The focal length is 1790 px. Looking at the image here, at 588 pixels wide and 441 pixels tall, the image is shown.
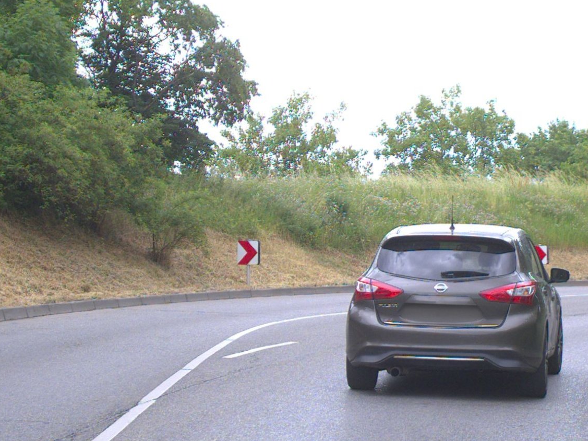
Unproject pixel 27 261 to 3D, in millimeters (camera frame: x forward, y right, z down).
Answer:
(32043, -4757, 724)

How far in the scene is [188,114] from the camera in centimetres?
4511

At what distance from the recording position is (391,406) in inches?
579

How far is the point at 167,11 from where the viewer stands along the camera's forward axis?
131 feet

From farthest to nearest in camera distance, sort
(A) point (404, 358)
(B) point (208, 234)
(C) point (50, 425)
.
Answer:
(B) point (208, 234) > (A) point (404, 358) > (C) point (50, 425)

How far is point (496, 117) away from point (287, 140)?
10.7 meters

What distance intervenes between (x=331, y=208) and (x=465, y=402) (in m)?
31.6

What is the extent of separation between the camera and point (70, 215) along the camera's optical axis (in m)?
36.0

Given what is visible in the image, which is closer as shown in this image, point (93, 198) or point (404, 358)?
point (404, 358)

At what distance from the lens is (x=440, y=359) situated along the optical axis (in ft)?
48.4

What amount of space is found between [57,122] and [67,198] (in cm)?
164

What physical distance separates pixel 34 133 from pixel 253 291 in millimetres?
5199

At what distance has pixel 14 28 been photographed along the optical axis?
3556 cm

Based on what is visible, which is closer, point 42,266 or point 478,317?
point 478,317

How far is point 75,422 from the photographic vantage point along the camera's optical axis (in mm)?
12859

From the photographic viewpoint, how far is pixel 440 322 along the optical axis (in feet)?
49.2

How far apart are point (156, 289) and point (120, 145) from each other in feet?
15.6

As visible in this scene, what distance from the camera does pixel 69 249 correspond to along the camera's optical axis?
3391 cm

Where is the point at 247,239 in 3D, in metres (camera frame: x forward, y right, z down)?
(41.91, -1.10, 0.44)

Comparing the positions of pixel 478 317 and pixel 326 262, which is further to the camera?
pixel 326 262

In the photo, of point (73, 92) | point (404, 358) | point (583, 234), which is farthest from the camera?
point (583, 234)

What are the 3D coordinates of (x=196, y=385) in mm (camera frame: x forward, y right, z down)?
(15985, -868, 1466)

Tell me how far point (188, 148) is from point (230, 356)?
26800 mm
